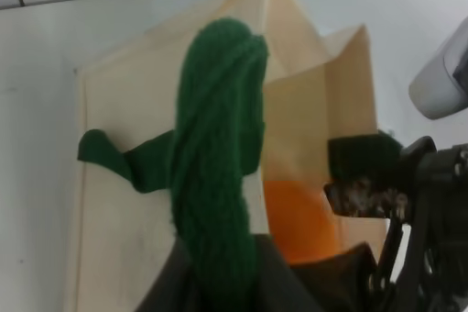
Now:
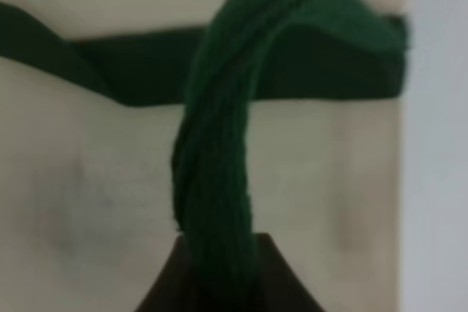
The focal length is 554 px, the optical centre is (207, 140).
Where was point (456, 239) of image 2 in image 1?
out of view
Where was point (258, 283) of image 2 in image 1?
on the gripper
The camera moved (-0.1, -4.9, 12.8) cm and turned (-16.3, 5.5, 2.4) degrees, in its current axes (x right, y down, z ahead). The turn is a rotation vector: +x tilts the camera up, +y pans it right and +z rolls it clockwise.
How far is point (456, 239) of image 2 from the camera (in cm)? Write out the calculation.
In image 1: out of view, so can't triangulate
Depth ≈ 37.8 cm
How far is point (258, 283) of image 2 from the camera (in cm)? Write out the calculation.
In image 1: it moves with the camera, so can't triangulate
Depth ≈ 9.8 cm
